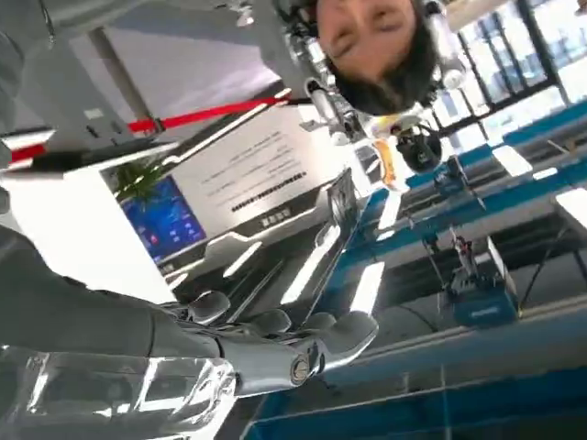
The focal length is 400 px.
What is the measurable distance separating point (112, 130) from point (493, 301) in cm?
173.7

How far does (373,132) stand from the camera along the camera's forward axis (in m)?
1.94

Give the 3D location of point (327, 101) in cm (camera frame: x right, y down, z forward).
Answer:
(17.5, -61.6, 206.8)

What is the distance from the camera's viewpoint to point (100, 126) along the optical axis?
1229 mm

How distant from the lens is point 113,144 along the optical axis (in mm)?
1230

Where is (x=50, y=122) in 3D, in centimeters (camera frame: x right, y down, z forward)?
(-74.5, -30.0, 118.1)

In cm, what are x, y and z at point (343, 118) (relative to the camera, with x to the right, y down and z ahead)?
(25.8, -52.9, 208.7)

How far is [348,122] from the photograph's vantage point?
2082 millimetres

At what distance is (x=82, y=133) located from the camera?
1169 millimetres

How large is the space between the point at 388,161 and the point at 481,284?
0.73 m

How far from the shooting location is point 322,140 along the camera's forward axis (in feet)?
19.32

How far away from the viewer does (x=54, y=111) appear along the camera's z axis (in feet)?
3.87

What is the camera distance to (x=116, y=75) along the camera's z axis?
6.327 feet

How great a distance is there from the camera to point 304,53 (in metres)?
2.02
